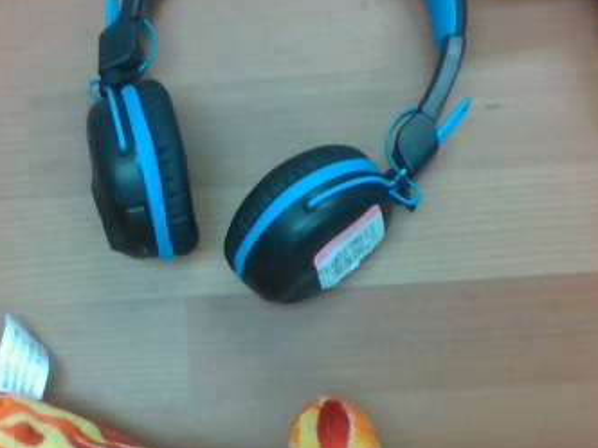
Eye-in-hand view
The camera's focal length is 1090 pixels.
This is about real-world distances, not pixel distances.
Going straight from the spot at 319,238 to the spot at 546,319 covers 0.11 metres.
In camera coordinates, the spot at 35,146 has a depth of 0.43 metres.
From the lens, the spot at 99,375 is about 0.42 metres away.
